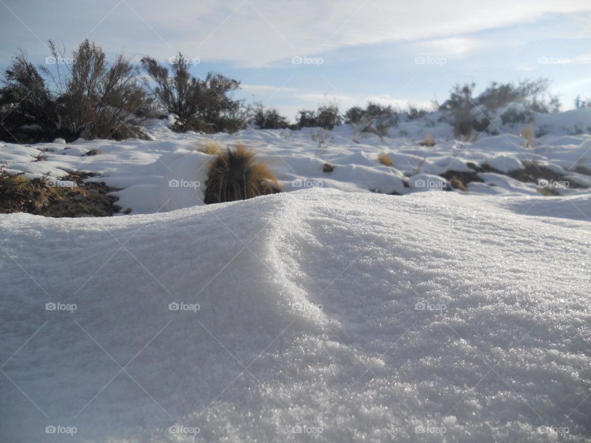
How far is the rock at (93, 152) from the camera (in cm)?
639.5
